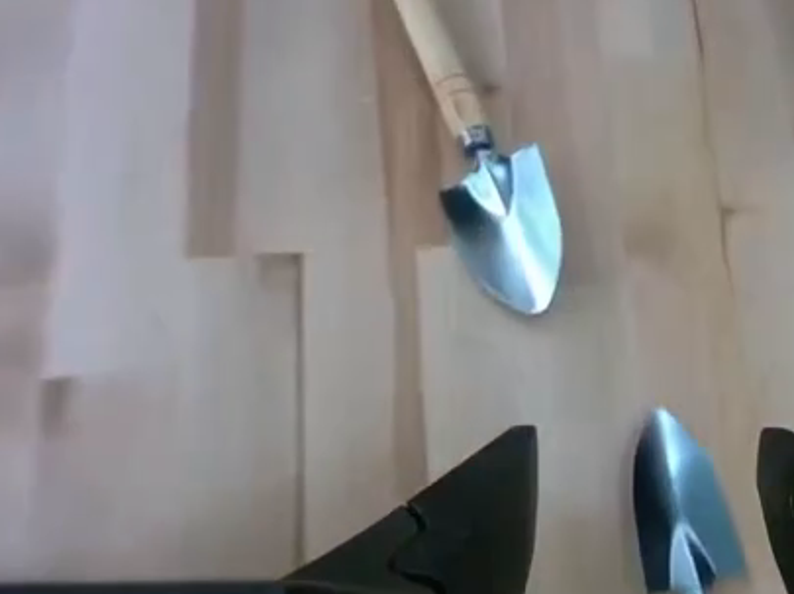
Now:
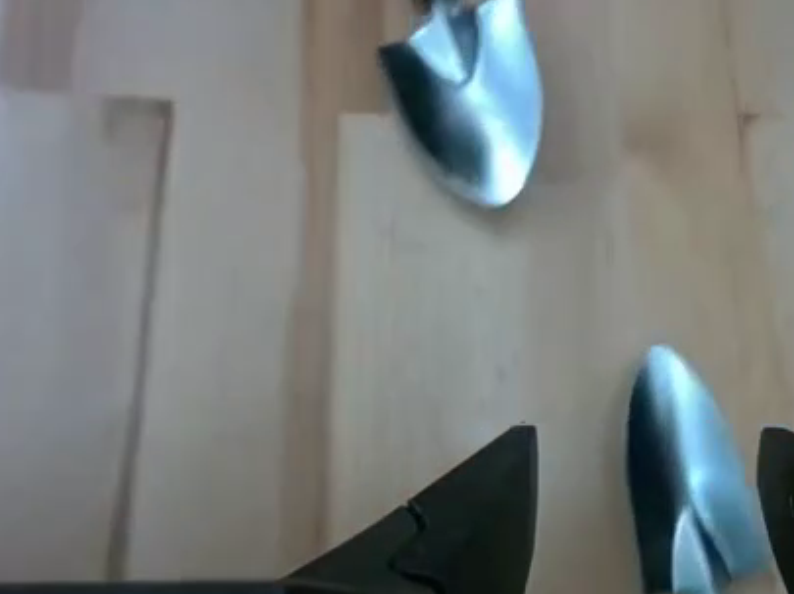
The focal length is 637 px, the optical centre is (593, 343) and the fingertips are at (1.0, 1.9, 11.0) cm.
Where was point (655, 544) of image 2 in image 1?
[655, 553]
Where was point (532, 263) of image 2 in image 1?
[562, 351]
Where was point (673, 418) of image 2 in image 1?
[669, 460]
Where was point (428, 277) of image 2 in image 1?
[487, 368]
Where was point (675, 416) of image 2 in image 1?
[670, 459]
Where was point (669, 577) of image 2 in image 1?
[667, 578]
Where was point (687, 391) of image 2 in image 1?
[679, 440]
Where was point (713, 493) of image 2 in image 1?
[700, 514]
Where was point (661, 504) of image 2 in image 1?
[660, 523]
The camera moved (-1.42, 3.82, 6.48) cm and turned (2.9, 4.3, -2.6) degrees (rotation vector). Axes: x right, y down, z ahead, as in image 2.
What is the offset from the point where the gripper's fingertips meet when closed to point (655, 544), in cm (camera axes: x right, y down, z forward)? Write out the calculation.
In image 1: (655, 553)
Lens distortion: small
Without the rotation = (655, 553) rotated by (-2.9, -4.3, 2.6) degrees = (597, 590)
Disparity in x = 597 - 655 = -58 px
Pixels from centre = 597 - 593 = 4 px
Depth = (focal length * move right - pixels from centre * move ahead) / disparity = (637 * (-1.42) - 4 * 6.48) / (-58) = (-904.54 - 25.92) / (-58) = -930.46 / (-58) = 16.0 cm
Right of the camera = (x - centre x) * depth / focal length = (655 - 593) * 16.0 / 637 = 1.6 cm
Down from the camera = (y - centre y) * depth / focal length = (544 - 343) * 16.0 / 637 = 5.0 cm
Offset = (right, down, depth) - fingertips = (1.6, 5.0, 16.0) - (1.0, 1.9, 11.0) = (0.6, 3.1, 5.0) cm
Between the fingers? no
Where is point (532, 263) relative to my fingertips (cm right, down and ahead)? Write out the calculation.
In image 1: (562, 351)
Lens distortion: small
Without the rotation = (562, 351) rotated by (-2.9, -4.3, 2.6) degrees = (513, 381)
Disparity in y = 381 - 263 = 118 px
Pixels from centre = 381 - 343 = 38 px
Depth = (focal length * move down - pixels from centre * move ahead) / disparity = (637 * 3.82 - 38 * 6.48) / 118 = (2433.34 - 246.24) / 118 = 2187.1 / 118 = 18.5 cm
Right of the camera = (x - centre x) * depth / focal length = (532 - 593) * 18.5 / 637 = -1.8 cm
Down from the camera = (y - centre y) * depth / focal length = (263 - 343) * 18.5 / 637 = -2.3 cm
Offset = (right, down, depth) - fingertips = (-1.8, -2.3, 18.5) - (1.0, 1.9, 11.0) = (-2.8, -4.2, 7.5) cm
Between the fingers? no
